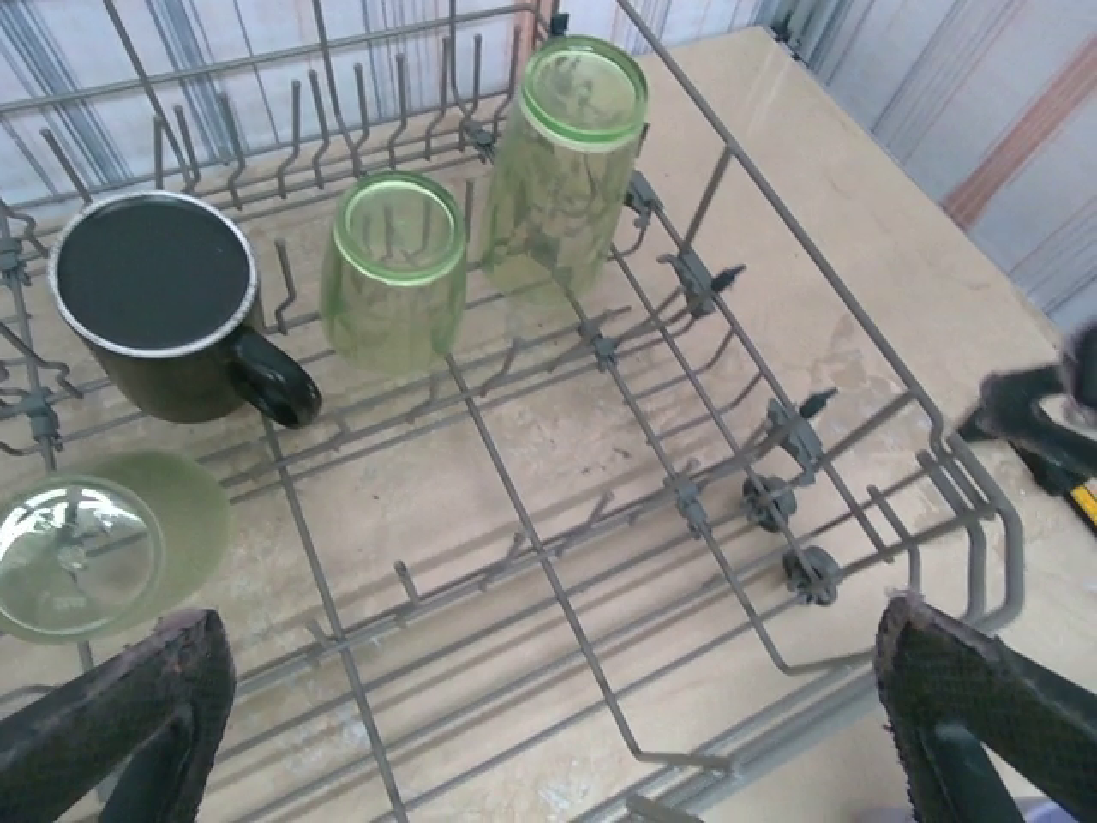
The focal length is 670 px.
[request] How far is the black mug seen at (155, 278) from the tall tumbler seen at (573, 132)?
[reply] approximately 19.3 cm
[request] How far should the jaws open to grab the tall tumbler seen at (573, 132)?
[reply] approximately 6.8 cm
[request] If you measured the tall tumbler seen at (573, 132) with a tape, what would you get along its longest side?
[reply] approximately 15.2 cm
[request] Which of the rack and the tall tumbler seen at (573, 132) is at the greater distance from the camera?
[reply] the rack
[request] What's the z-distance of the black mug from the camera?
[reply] approximately 28.5 cm
